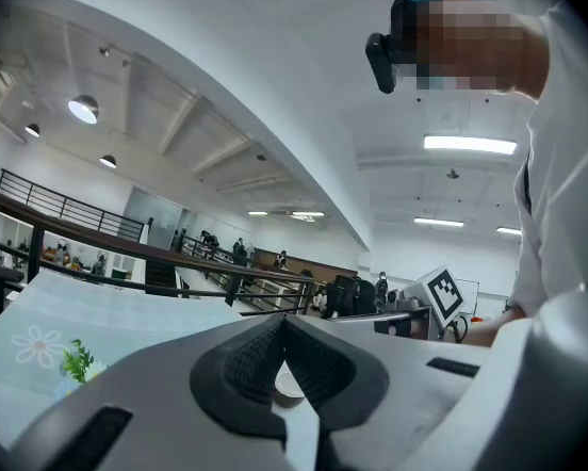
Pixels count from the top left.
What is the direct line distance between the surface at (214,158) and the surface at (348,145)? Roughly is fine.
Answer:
4.06m.
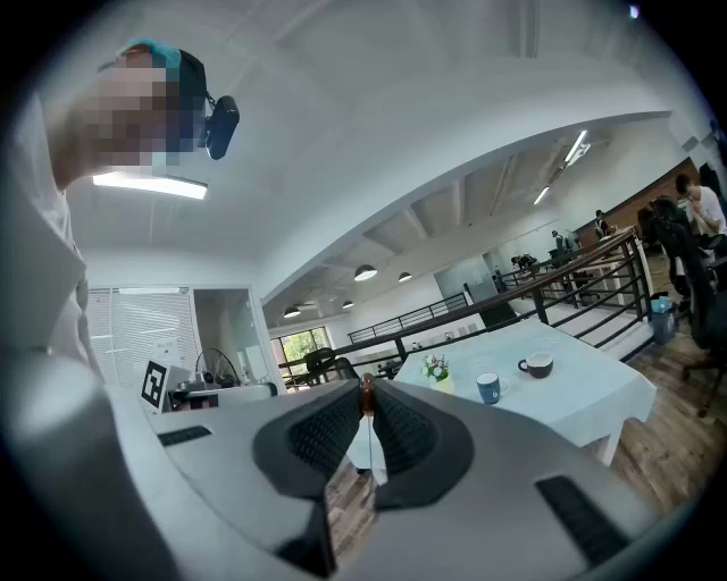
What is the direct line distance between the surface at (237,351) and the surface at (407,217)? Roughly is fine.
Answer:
5.57m.
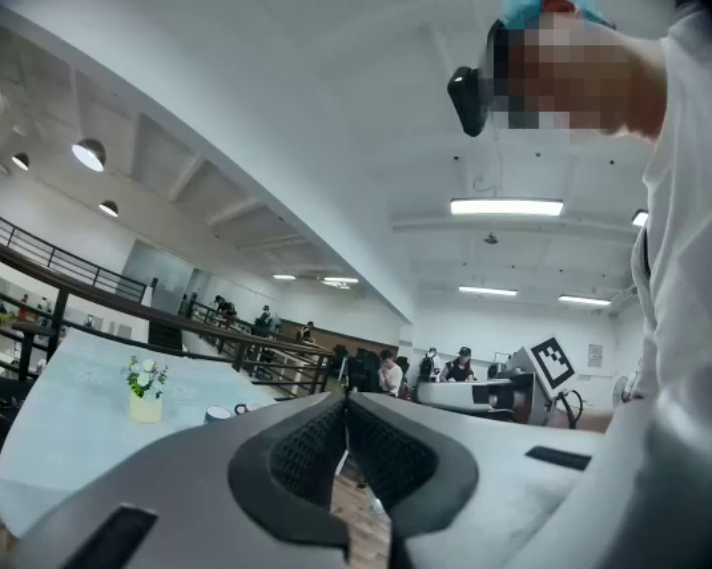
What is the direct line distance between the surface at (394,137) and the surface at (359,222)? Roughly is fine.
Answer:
1.26m.
